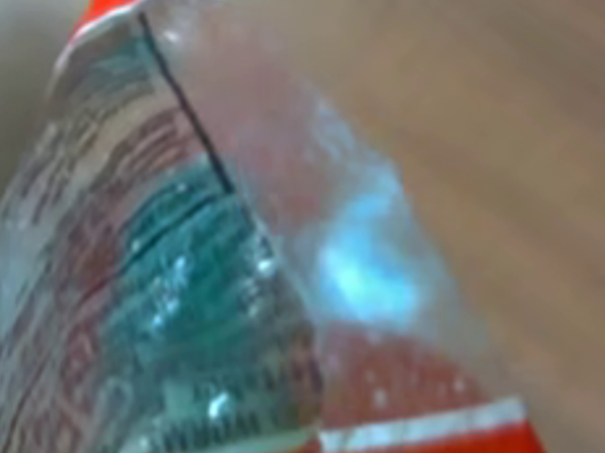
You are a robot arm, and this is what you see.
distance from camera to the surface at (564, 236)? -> 37.5cm
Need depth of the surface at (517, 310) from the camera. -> 37.2cm
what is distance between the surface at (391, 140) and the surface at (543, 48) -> 7.3cm
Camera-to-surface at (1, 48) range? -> 38.4cm
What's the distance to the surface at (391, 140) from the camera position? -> 37.9cm
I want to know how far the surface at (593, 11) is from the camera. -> 38.4cm
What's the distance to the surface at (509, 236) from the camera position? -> 37.5cm
